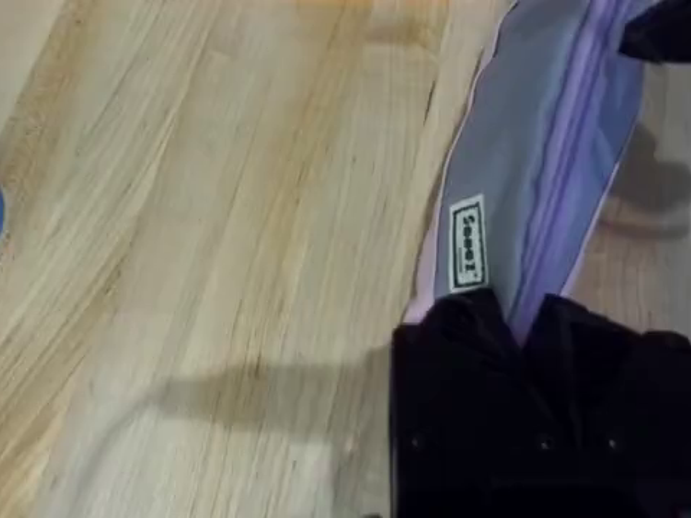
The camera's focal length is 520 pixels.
(1) From the camera's point of view, how much farther is point (x=363, y=117) than the small label at (x=468, y=245) (millimeters)?
Solution: 120 mm
(2) Point (x=39, y=354) is how far from point (x=498, y=203) (millimeters)?
Solution: 230 mm
(3) Please estimate how far point (x=422, y=451) lies from the small label at (x=468, y=245). I need it in millimeters.
Solution: 91 mm
